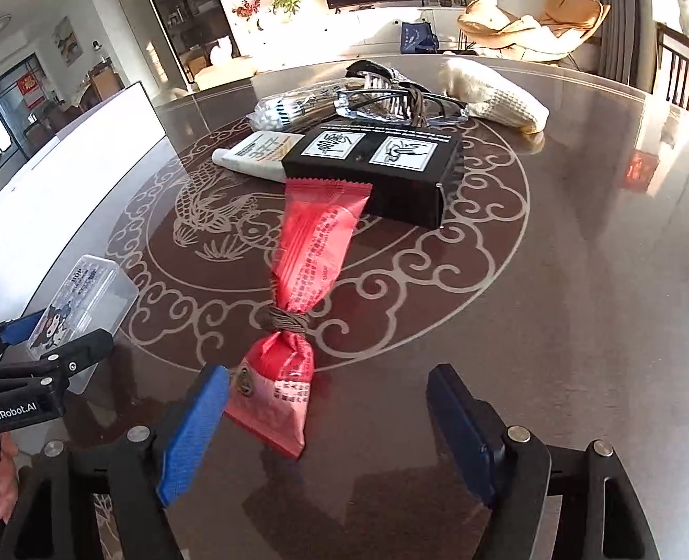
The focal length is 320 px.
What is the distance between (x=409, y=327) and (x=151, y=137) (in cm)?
44.7

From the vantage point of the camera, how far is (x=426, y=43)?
5.947ft

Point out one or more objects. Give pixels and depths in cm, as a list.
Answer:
- red packet (305, 290): 12.4 cm

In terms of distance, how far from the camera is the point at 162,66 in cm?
324.3

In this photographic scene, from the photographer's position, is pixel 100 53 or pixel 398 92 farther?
pixel 100 53

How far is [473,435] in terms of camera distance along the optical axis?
0.238ft

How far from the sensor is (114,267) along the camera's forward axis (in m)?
0.17

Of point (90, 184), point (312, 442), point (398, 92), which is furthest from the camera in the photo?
point (90, 184)

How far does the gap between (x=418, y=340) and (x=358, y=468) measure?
0.194 feet

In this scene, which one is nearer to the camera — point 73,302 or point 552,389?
point 552,389

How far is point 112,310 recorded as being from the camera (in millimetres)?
166

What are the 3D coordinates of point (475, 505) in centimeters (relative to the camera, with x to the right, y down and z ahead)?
(4.9, 8.1, 8.8)

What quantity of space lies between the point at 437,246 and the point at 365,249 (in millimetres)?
39

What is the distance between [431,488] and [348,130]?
0.20 metres

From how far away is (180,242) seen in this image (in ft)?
0.69

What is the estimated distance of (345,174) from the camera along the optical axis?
0.565 feet

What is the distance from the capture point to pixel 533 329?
12.6 cm

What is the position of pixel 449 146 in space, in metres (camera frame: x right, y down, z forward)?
(0.060, -0.075, 0.165)
